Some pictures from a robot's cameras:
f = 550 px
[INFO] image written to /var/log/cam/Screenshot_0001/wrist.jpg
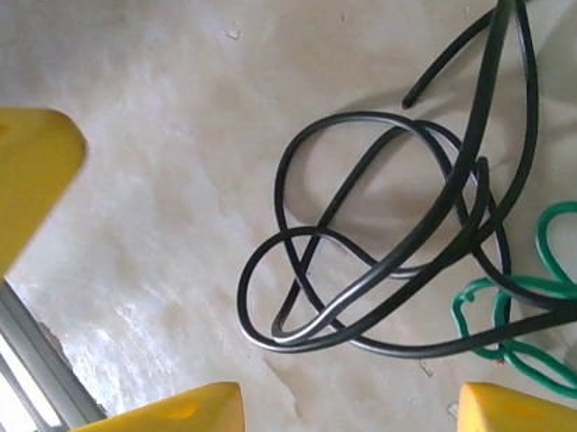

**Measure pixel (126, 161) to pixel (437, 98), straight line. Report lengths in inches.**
Just about 5.6 inches.

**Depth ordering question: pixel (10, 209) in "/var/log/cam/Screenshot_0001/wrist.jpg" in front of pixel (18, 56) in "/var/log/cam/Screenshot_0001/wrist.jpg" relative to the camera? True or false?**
true

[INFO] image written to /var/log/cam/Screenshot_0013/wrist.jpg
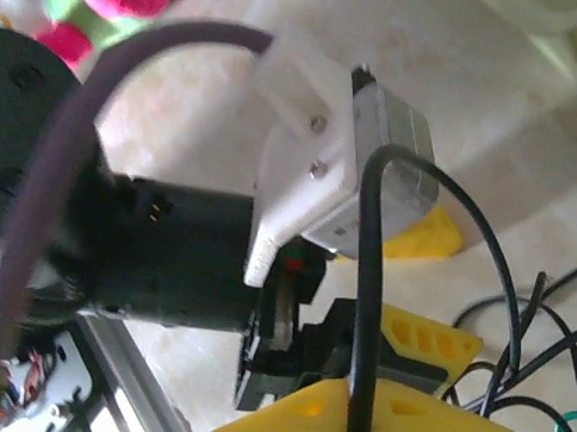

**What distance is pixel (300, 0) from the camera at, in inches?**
I'd estimate 14.7 inches.

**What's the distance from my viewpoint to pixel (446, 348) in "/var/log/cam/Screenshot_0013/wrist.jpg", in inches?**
It's about 8.3 inches away.

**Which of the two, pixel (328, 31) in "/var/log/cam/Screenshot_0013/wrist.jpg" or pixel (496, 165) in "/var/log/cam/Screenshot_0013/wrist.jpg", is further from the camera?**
Looks like pixel (328, 31) in "/var/log/cam/Screenshot_0013/wrist.jpg".

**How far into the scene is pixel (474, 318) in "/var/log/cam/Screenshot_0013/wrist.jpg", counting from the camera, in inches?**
It's about 10.1 inches away.

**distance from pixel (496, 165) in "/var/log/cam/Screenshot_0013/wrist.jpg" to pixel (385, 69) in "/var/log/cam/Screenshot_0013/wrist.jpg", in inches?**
Around 3.7 inches, point to point.

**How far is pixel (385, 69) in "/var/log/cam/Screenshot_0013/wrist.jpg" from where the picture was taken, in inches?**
The depth is 12.5 inches.

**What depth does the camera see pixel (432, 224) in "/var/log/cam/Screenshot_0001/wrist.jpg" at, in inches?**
The camera is 4.9 inches from pixel (432, 224) in "/var/log/cam/Screenshot_0001/wrist.jpg".

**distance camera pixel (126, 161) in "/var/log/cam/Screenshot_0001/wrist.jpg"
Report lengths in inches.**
Around 9.7 inches.

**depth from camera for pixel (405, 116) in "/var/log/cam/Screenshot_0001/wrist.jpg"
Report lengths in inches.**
The camera is 6.7 inches from pixel (405, 116) in "/var/log/cam/Screenshot_0001/wrist.jpg".

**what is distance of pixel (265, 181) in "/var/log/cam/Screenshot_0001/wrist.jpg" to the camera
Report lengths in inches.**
Pixel (265, 181) in "/var/log/cam/Screenshot_0001/wrist.jpg" sits about 8.0 inches away.

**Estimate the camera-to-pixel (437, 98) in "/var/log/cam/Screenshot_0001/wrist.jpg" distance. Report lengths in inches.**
The camera is 6.5 inches from pixel (437, 98) in "/var/log/cam/Screenshot_0001/wrist.jpg".

